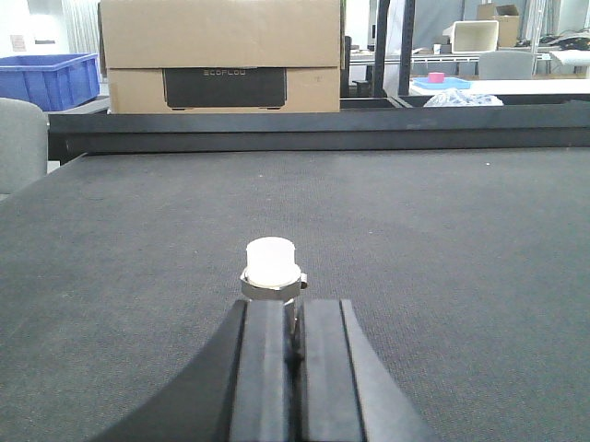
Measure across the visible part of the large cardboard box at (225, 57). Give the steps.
Real size: about 44.8 cm
Opposite edges: (106, 57), (340, 57)
Size in pixels = 340 - 106 = 234 px
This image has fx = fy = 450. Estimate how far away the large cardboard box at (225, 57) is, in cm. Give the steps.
Distance from the camera = focal length * real size / size in pixels = 450 * 44.8 / 234 = 86.2 cm
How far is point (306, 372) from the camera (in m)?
0.081
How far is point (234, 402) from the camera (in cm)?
7.2
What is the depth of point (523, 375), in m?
0.310
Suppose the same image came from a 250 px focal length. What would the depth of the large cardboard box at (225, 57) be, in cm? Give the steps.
Distance from the camera = focal length * real size / size in pixels = 250 * 44.8 / 234 = 47.9 cm
